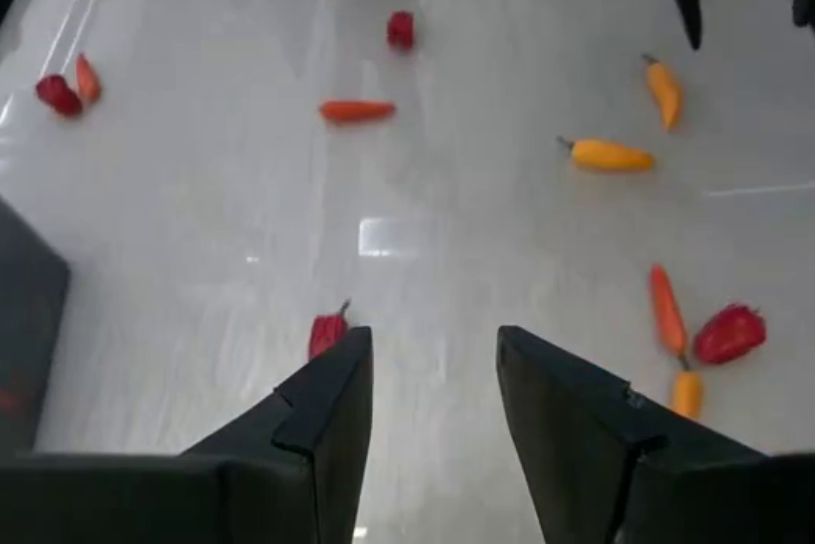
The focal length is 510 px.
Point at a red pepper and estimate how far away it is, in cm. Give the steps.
Position in the image: (733, 334)
Opposite edges: (697, 354), (759, 315)
Size in pixels = sqrt((759 - 697)^2 + (354 - 315)^2) = 73 px
Physical size: about 3.8 cm
Depth = focal length * physical size / size in pixels = 510 * 3.8 / 73 = 26.5 cm
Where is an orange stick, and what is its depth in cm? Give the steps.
Position in the image: (342, 109)
Opposite edges: (320, 111), (393, 111)
Size in pixels = 393 - 320 = 73 px
Physical size: about 5.7 cm
Depth = focal length * physical size / size in pixels = 510 * 5.7 / 73 = 39.8 cm
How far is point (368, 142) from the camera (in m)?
0.383
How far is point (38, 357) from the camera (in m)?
0.315
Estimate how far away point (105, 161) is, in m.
0.404
